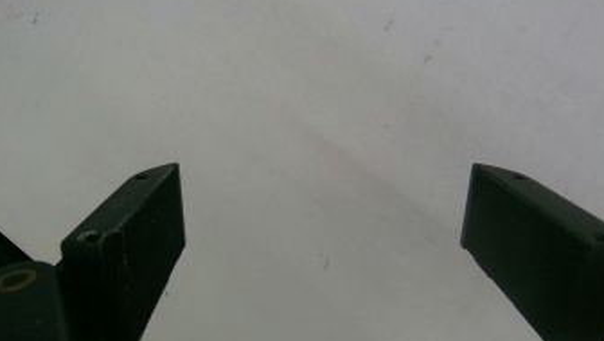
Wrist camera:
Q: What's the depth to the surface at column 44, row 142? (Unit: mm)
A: 231
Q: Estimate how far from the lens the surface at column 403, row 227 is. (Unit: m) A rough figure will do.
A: 0.19
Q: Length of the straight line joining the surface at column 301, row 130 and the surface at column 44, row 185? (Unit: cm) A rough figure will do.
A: 16
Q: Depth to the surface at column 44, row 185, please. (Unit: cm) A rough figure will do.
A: 23
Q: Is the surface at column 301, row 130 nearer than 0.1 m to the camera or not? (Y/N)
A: N
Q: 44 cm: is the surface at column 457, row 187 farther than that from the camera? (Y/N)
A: N
